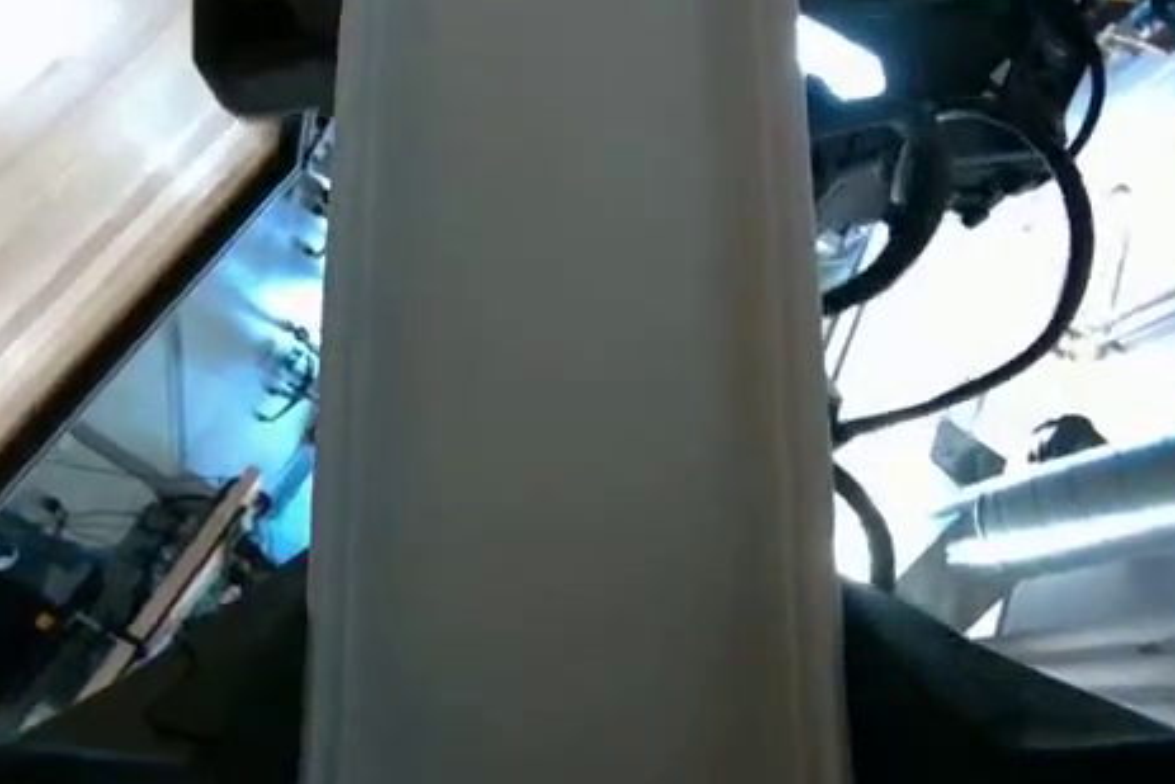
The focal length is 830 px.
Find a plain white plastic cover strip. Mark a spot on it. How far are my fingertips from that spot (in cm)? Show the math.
Where the fingertips would meet: pixel (560, 573), depth: about 10.9 cm
Plain white plastic cover strip: pixel (574, 711), depth: about 7.4 cm
Ahead = object depth - fingertip depth = 7.4 - 10.9 = -3.5 cm
Right of the fingertips: about -0.2 cm
Down from the fingertips: about 0.7 cm
Total distance = sqrt(ahead^2 + right^2 + down^2) = sqrt((-3.5)^2 + (-0.2)^2 + 0.7^2) = 3.6 cm
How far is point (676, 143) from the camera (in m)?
0.09
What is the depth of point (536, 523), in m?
0.08
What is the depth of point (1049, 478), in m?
2.43
